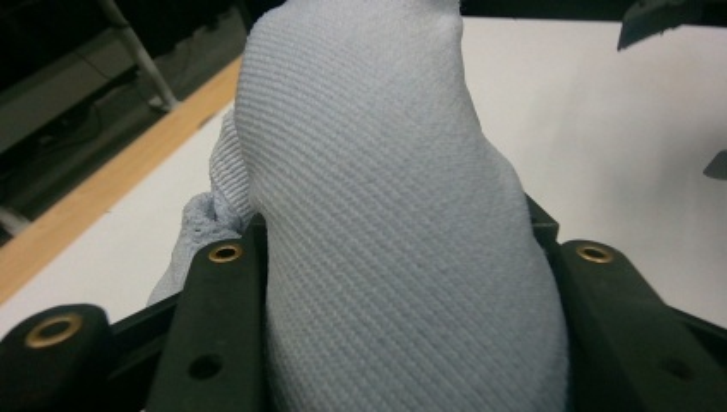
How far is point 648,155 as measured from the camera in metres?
0.27

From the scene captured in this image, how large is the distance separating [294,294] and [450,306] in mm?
29

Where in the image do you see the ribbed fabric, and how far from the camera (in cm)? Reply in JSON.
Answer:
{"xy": [386, 224], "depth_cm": 6.9}

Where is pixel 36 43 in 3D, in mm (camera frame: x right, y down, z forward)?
(-1187, -589, 1344)

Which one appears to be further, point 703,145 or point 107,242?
point 107,242

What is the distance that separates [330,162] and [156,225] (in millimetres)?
285

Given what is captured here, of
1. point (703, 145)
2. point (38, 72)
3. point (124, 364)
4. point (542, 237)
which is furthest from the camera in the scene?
point (38, 72)

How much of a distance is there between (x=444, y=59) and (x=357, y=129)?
0.03m

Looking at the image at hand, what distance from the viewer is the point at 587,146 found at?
28.6 cm

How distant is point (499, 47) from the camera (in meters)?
0.40

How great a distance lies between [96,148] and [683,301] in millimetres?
1978

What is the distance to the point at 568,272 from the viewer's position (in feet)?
0.25

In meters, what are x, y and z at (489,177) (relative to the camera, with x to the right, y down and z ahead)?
(0.027, -0.006, 0.079)

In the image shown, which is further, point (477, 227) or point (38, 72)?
point (38, 72)

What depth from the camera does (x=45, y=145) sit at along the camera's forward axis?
5.592ft

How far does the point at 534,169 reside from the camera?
28.0 cm

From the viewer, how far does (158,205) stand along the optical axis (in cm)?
32.2

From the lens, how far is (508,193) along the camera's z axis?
81 millimetres
